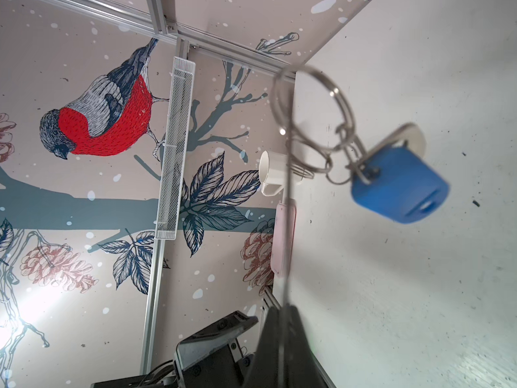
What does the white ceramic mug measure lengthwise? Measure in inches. 5.1 inches.
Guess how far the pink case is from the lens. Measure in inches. 26.0 inches.
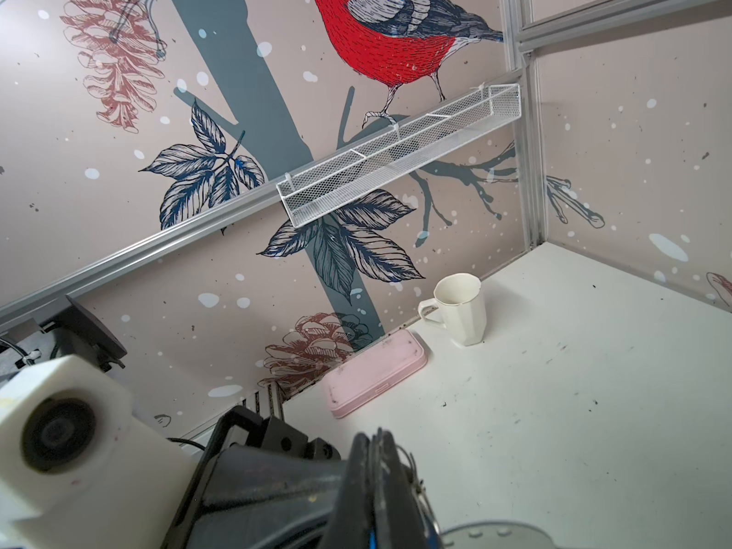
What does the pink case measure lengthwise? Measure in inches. 7.7 inches.
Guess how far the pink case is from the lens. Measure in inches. 22.7 inches.
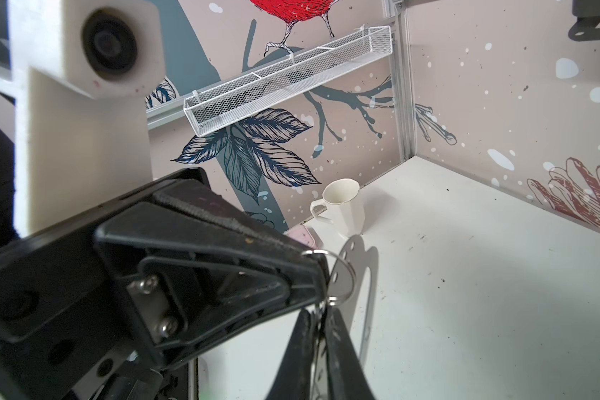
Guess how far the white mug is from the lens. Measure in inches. 21.7 inches.
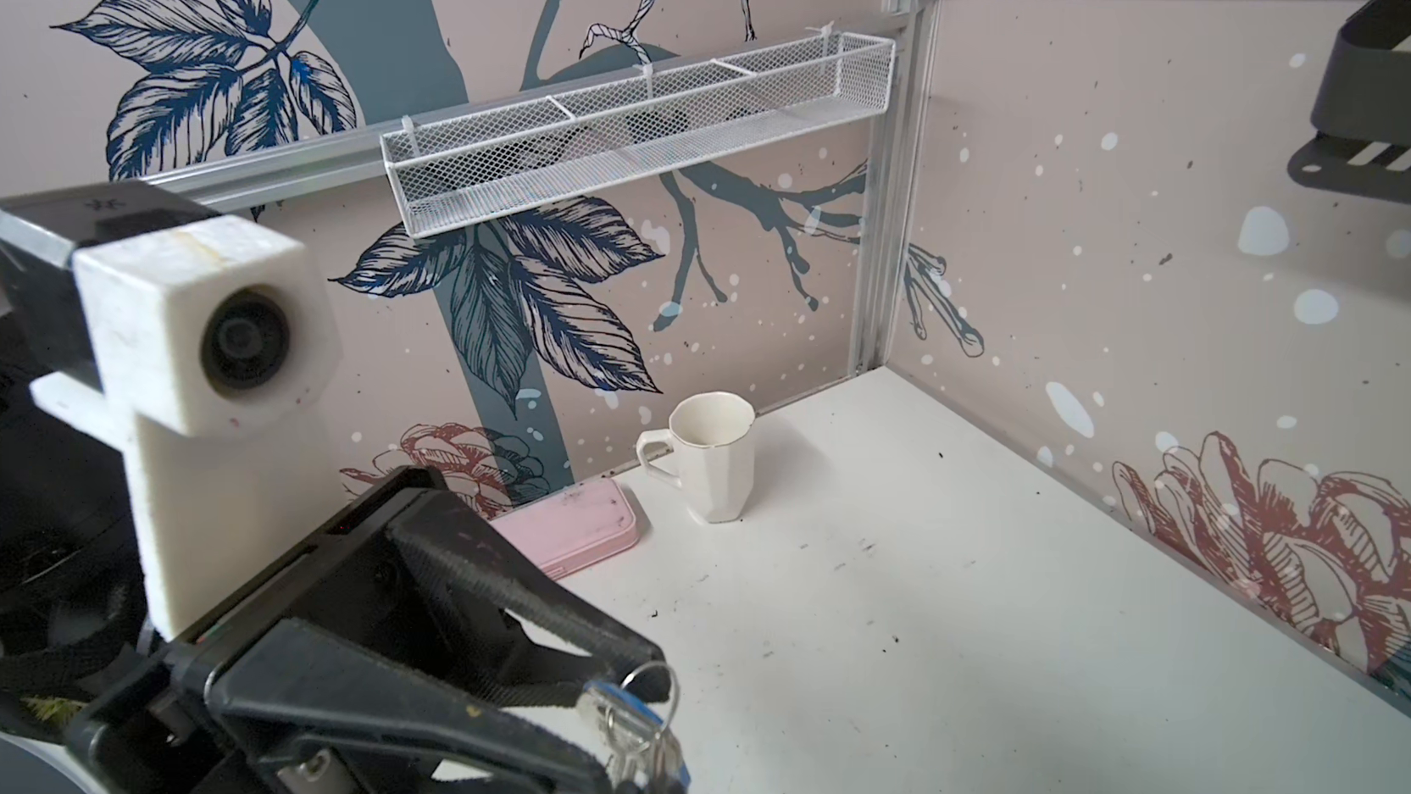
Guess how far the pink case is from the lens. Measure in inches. 23.6 inches.
